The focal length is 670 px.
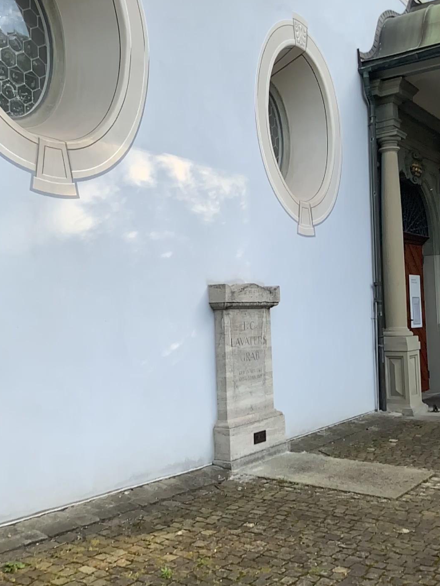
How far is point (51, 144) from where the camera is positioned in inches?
176

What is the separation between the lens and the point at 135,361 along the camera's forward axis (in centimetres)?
493

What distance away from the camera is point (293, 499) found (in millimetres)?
4743

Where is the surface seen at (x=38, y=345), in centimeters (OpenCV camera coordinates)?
(-116, 34, 430)

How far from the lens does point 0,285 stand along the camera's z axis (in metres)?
4.08

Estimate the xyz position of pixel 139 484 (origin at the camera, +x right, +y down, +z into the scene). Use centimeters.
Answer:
(-59, 138, 487)

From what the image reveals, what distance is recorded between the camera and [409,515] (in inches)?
172

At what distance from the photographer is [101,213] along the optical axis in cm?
481

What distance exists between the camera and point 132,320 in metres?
4.94

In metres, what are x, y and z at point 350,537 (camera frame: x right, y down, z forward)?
(0.77, 1.44, 3.98)

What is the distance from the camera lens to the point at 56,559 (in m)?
3.64

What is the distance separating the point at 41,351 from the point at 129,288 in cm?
89

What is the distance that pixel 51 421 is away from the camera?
435cm
